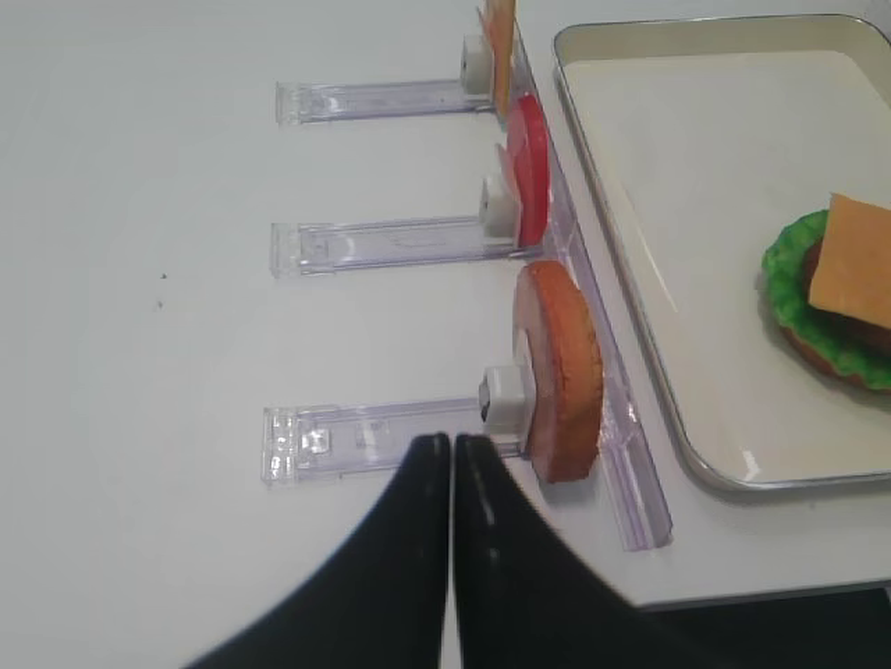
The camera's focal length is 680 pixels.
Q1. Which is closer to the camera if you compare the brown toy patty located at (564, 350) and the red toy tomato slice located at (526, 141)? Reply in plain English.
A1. The brown toy patty is in front.

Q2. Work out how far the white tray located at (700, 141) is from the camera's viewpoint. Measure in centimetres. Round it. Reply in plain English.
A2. Maybe 47cm.

